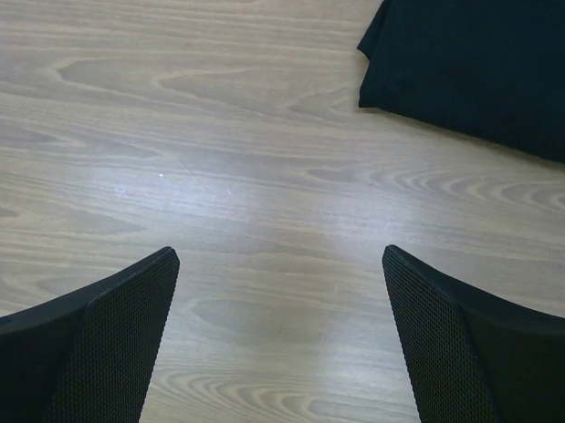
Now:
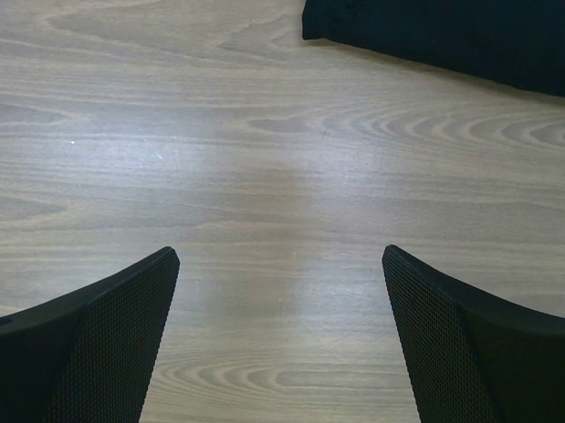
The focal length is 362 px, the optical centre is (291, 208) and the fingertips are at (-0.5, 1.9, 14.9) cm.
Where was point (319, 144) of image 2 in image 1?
[365, 194]
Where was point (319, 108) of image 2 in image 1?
[368, 164]
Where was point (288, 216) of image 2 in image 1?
[334, 254]
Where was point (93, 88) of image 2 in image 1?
[184, 134]
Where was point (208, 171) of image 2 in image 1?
[268, 209]
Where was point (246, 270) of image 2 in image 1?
[291, 298]
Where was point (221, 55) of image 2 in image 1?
[289, 115]
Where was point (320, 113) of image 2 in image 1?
[369, 168]
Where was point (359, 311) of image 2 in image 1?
[391, 349]
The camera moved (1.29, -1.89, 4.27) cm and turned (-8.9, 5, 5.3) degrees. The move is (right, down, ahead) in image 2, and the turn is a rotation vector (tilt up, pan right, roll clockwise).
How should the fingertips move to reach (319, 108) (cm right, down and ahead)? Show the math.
Match in image 1: (368, 164)
Lens distortion: small
With the camera's turn undone = (368, 164) rotated by (8.9, -5, -5.3) degrees = (330, 101)
Disparity in x = 330 - 319 = 11 px
Pixels from centre = 330 - 291 = 39 px
Depth = (focal length × move right - pixels from centre × move ahead) / disparity = (362 × 1.29 - 39 × 4.27) / 11 = (466.98 - 166.53) / 11 = 300.45 / 11 = 27.3 cm
Right of the camera = (x - centre x) × depth / focal length = (319 - 291) × 27.3 / 362 = 2.1 cm
Down from the camera = (y - centre y) × depth / focal length = (108 - 208) × 27.3 / 362 = -7.5 cm
From the fingertips = (right, down, depth) - fingertips = (2.1, -7.5, 27.3) - (-0.5, 1.9, 14.9) = (2.6, -9.4, 12.4) cm
Between the fingers? no
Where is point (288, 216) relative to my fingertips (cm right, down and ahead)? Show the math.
Match in image 1: (334, 254)
Lens distortion: small
With the camera's turn undone = (334, 254) rotated by (8.9, -5, -5.3) degrees = (303, 195)
Disparity in y = 195 - 216 = -21 px
Pixels from centre = 195 - 208 = -13 px
Depth = (focal length × move down - pixels from centre × move ahead) / disparity = (362 × (-1.89) - (-13) × 4.27) / (-21) = (-684.18 - (-55.51)) / (-21) = -628.67 / (-21) = 29.9 cm
Right of the camera = (x - centre x) × depth / focal length = (288 - 291) × 29.9 / 362 = -0.2 cm
Down from the camera = (y - centre y) × depth / focal length = (216 - 208) × 29.9 / 362 = 0.7 cm
From the fingertips = (right, down, depth) - fingertips = (-0.2, 0.7, 29.9) - (-0.5, 1.9, 14.9) = (0.3, -1.2, 15.0) cm
Between the fingers? no
